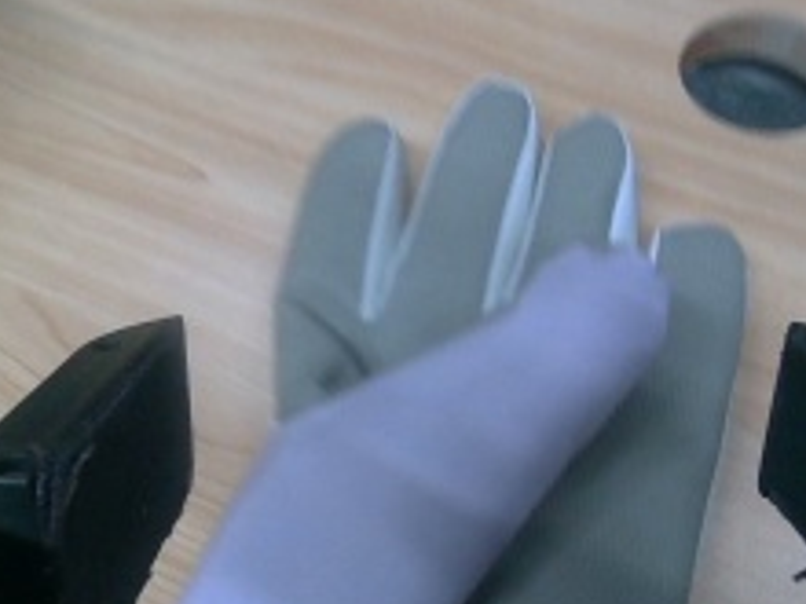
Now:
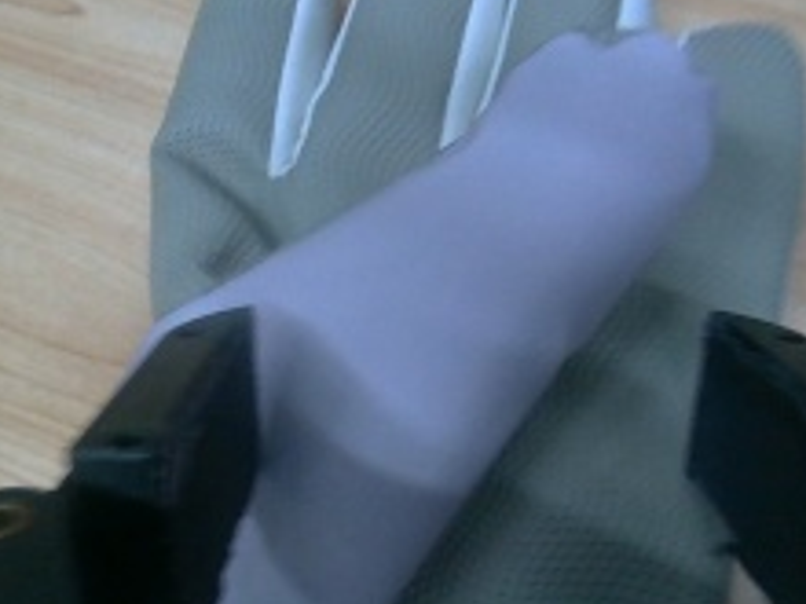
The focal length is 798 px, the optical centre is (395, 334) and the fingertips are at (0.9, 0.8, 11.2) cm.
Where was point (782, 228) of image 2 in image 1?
[723, 373]
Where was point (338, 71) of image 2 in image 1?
[413, 248]
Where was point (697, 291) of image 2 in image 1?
[662, 417]
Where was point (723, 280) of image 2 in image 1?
[681, 410]
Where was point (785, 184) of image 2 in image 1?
[727, 342]
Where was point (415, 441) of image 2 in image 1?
[471, 512]
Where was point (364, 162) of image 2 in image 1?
[432, 316]
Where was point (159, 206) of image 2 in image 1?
[283, 339]
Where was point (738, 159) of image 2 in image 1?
[694, 323]
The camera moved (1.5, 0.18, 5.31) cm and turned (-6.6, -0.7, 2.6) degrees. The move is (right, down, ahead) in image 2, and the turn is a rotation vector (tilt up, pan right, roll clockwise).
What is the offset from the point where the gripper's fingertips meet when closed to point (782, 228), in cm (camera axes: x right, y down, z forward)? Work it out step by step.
Match in image 1: (723, 373)
Lens distortion: small
Without the rotation = (723, 373) rotated by (6.6, 0.7, -2.6) degrees = (735, 266)
Disparity in x = 735 − 782 = -47 px
Pixels from centre = 735 − 395 = 340 px
Depth = (focal length × move right − pixels from centre × move ahead) / disparity = (798 × 1.5 − 340 × 5.31) / (-47) = (1197 − 1805.4) / (-47) = -608.4 / (-47) = 12.9 cm
Right of the camera = (x − centre x) × depth / focal length = (782 − 395) × 12.9 / 798 = 6.3 cm
Down from the camera = (y − centre y) × depth / focal length = (228 − 334) × 12.9 / 798 = -1.7 cm
From the fingertips = (right, down, depth) − fingertips = (6.3, -1.7, 12.9) − (0.9, 0.8, 11.2) = (5.4, -2.5, 1.7) cm
Would closing now pinch that exact spot? no
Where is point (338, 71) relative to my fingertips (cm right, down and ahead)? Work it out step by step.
Match in image 1: (413, 248)
Lens distortion: small
Without the rotation = (413, 248) rotated by (6.6, 0.7, -2.6) degrees = (417, 152)
Disparity in y = 152 − 71 = 81 px
Pixels from centre = 152 − 334 = -182 px
Depth = (focal length × move down − pixels from centre × move ahead) / disparity = (798 × 0.18 − (-182) × 5.31) / 81 = (143.64 − (-966.42)) / 81 = 1110.06 / 81 = 13.7 cm
Right of the camera = (x − centre x) × depth / focal length = (338 − 395) × 13.7 / 798 = -1.0 cm
Down from the camera = (y − centre y) × depth / focal length = (71 − 334) × 13.7 / 798 = -4.5 cm
From the fingertips = (right, down, depth) − fingertips = (-1.0, -4.5, 13.7) − (0.9, 0.8, 11.2) = (-1.9, -5.3, 2.5) cm
Would closing now pinch that exact spot? no
